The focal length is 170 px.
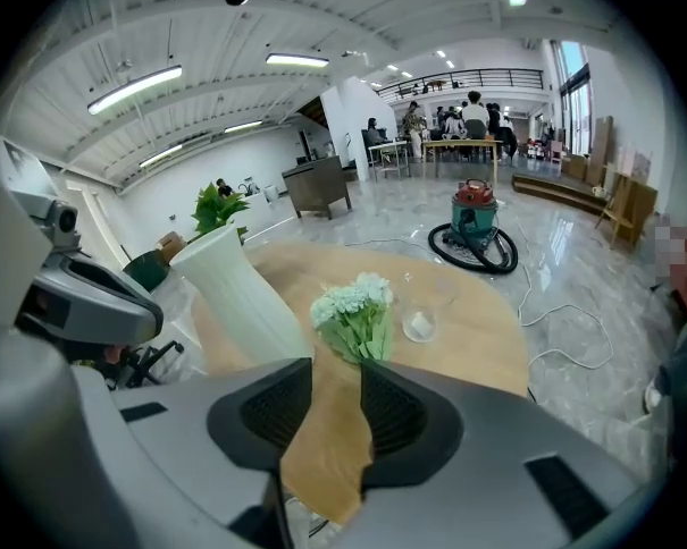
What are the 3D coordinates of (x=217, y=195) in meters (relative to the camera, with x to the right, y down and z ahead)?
(-0.390, -0.249, 0.430)

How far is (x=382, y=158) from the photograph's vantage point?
3719 millimetres

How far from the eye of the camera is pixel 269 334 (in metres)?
0.187

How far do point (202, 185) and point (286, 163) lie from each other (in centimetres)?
298.6

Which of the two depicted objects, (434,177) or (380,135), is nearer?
(434,177)

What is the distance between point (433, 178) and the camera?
9.667 feet

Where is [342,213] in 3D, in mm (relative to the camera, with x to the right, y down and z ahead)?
(-12, -847, 2310)

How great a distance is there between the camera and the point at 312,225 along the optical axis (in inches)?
87.48

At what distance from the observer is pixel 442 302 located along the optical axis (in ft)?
0.978

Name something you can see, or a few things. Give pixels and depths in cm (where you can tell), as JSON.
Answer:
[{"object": "clear drinking glass", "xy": [421, 318]}, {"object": "tall white ribbed vase", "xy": [245, 293], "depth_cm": 16.0}, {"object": "thin green stem", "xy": [357, 310], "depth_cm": 23.0}]

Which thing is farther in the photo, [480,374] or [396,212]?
[396,212]

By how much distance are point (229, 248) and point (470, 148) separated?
4586mm

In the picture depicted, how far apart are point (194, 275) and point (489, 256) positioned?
1.413 metres

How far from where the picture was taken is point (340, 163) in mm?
1987

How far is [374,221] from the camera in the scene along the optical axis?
183.6 cm

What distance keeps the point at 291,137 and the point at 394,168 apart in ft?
14.776

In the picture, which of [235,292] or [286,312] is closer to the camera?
[235,292]

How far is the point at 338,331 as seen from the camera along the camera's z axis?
236 mm
